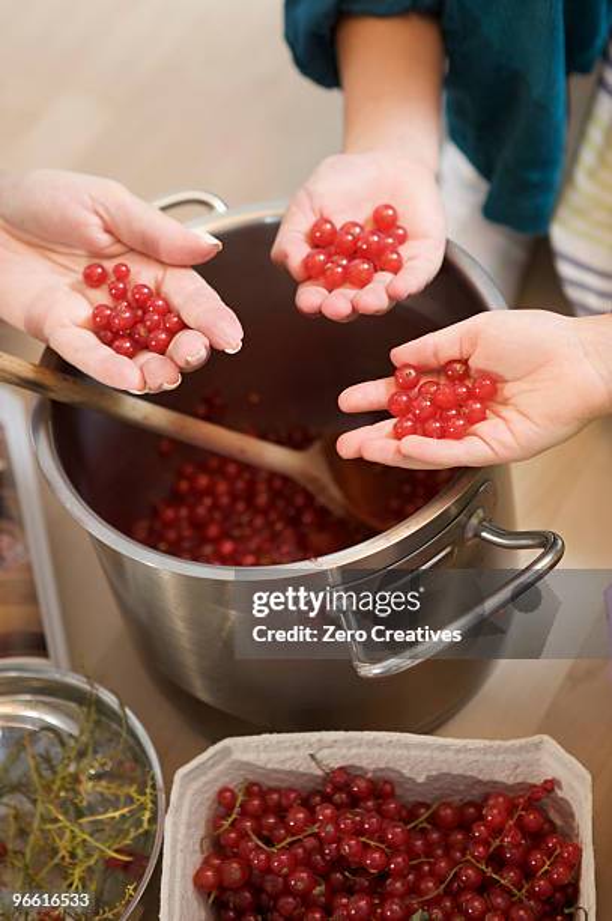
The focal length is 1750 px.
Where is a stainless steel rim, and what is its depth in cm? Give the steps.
Position in the image: (257, 571)
Opposite edges: (86, 530), (492, 286)
Apparent size = √((492 − 86)² + (530 − 286)²) = 474 px
True size ≈ 22.9 cm
Depth = focal length × true size / apparent size = 1750 × 22.9 / 474 = 84.5 cm
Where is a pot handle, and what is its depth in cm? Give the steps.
Position in the image: (490, 602)
Opposite edges: (364, 677), (554, 531)
Apparent size = √((554 − 364)² + (677 − 531)²) = 240 px
True size ≈ 11.5 cm
Depth = focal length × true size / apparent size = 1750 × 11.5 / 240 = 83.9 cm
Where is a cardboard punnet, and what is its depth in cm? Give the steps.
Position in the image: (379, 759)
Opposite edges: (169, 810), (587, 771)
Apparent size = √((587 − 169)² + (810 − 771)²) = 420 px
True size ≈ 21.2 cm
Depth = focal length × true size / apparent size = 1750 × 21.2 / 420 = 88.3 cm
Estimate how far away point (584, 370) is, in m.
0.86
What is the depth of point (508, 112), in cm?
105.6
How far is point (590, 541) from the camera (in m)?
1.06
